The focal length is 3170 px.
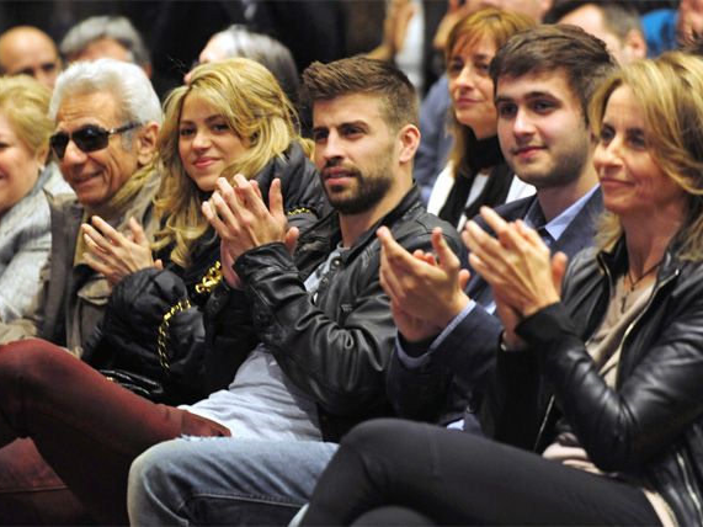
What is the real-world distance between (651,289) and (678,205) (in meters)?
0.26

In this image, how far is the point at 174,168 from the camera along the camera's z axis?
10.9 metres

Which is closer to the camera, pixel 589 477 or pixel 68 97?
pixel 589 477

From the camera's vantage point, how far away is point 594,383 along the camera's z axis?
6903 mm

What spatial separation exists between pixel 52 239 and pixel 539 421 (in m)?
4.36

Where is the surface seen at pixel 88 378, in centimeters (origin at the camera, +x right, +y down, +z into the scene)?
(-74, 32, 894)

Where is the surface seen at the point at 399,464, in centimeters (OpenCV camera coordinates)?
(11, 44, 698)

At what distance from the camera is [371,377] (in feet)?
27.7

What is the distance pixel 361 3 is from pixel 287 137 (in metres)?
9.40

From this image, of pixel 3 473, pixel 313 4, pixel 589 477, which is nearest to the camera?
pixel 589 477

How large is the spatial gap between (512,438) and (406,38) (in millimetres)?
11330

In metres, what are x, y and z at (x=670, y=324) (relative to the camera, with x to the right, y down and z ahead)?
(0.72, 0.14, 7.12)

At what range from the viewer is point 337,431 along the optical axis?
8773 mm

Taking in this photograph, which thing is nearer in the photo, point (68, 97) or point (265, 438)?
point (265, 438)

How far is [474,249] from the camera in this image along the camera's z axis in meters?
7.13

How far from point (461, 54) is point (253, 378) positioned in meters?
3.10

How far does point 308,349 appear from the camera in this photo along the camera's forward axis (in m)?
8.50

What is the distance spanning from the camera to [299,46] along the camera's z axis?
52.0ft

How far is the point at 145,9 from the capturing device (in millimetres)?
18654

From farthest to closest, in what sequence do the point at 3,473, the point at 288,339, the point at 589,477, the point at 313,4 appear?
the point at 313,4, the point at 3,473, the point at 288,339, the point at 589,477

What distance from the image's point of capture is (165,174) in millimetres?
11046

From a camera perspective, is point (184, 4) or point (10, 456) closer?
point (10, 456)

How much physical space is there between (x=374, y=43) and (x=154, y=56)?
3.72 meters
